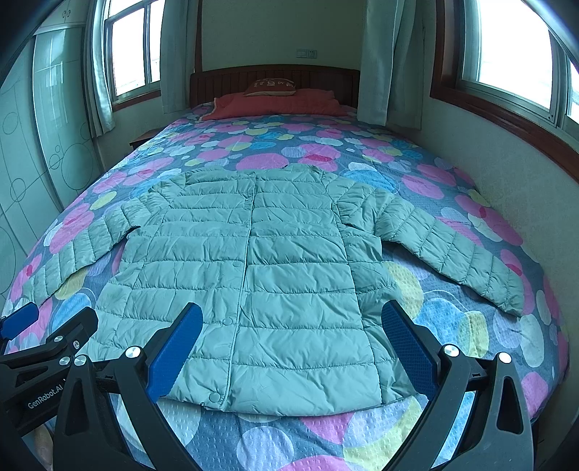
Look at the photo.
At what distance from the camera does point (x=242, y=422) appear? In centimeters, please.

approx. 16.0 centimeters

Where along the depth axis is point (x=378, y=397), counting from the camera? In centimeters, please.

approx. 17.8 centimeters

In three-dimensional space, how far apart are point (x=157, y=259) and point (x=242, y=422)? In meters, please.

approx. 0.267 meters

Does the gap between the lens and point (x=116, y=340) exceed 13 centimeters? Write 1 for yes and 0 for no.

1

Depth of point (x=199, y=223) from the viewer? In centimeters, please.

approx. 37.7 centimeters

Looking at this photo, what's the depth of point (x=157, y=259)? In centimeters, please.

approx. 30.8 centimeters

